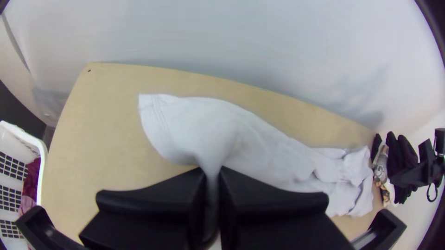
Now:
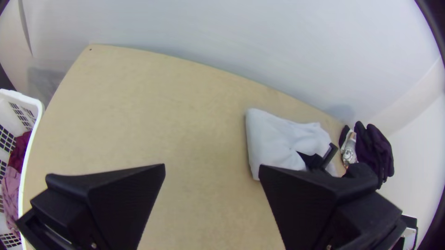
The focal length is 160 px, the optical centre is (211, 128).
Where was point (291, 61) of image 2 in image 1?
[331, 71]
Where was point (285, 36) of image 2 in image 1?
[327, 44]
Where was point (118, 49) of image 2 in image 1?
[121, 67]
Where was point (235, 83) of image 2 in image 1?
[270, 102]
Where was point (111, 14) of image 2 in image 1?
[105, 26]
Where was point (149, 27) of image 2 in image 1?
[156, 37]
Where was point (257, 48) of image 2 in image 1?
[295, 58]
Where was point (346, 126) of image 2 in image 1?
[377, 135]
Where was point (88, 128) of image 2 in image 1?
[98, 179]
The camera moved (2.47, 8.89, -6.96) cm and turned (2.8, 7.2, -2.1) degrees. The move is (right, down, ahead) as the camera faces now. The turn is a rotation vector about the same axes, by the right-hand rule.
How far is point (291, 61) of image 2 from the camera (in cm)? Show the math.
Same point in image 1: (331, 71)
Lens distortion: too large to triangulate
Estimated depth ≈ 42.3 cm
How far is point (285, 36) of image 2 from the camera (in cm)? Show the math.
Same point in image 1: (327, 44)
Lens distortion: too large to triangulate
Estimated depth ≈ 35.3 cm
